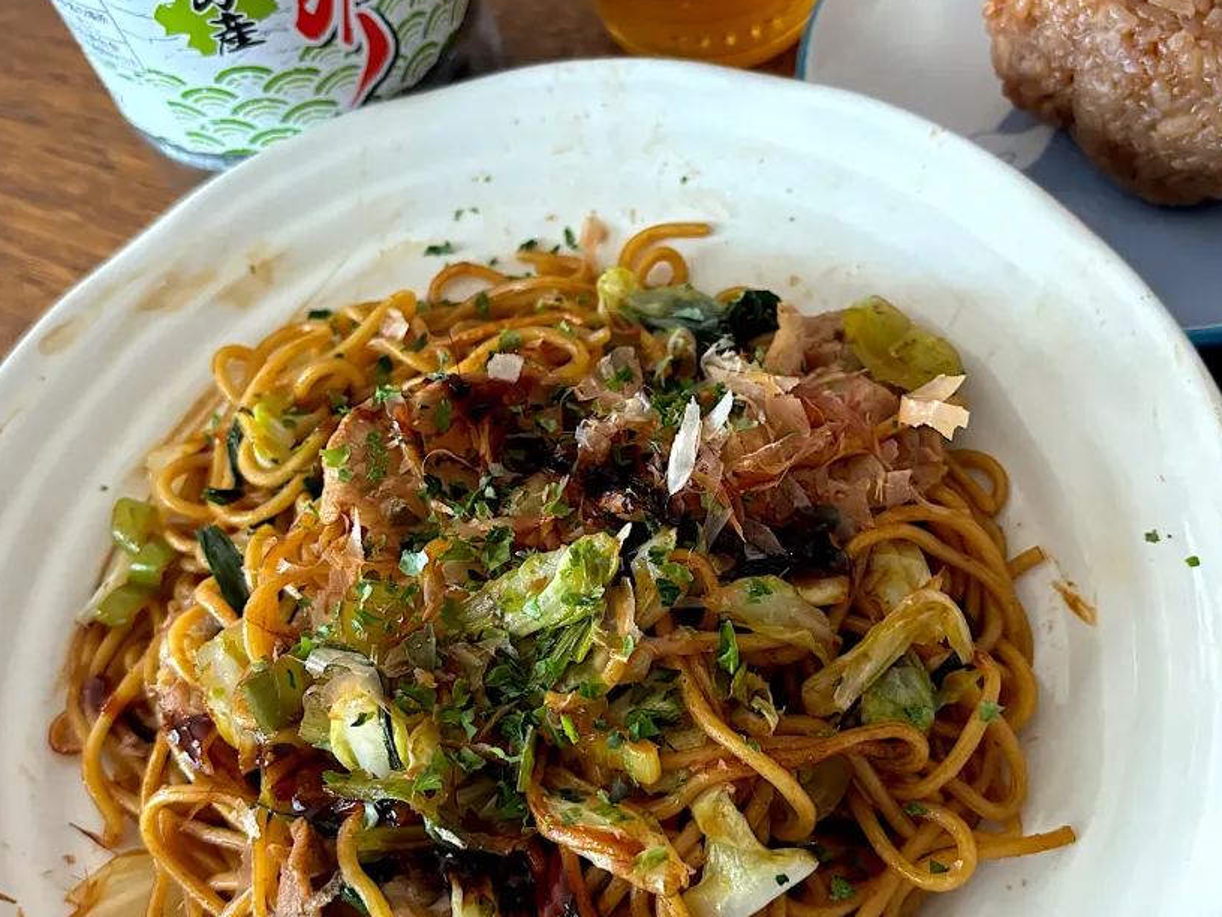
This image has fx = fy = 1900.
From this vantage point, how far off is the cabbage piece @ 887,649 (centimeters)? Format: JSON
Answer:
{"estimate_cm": 33.6}
